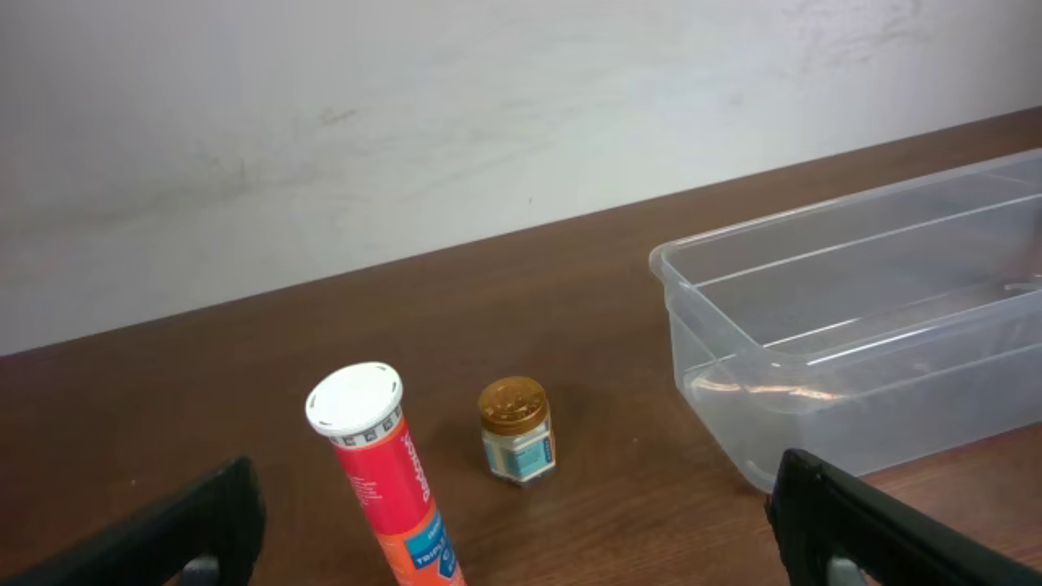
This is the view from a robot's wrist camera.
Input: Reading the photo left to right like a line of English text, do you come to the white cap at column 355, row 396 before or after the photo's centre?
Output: before
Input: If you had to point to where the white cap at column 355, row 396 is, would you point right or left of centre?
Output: left
